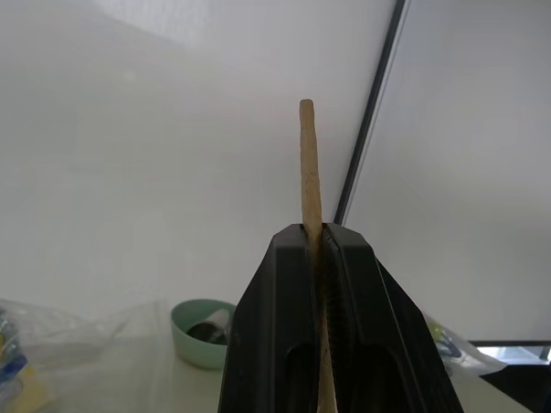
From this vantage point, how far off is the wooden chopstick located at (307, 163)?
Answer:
It's 10.5 cm away.
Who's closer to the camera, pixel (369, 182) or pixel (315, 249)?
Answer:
Pretty sure it's pixel (315, 249).
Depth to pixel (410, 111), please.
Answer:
Maybe 85.0 cm.
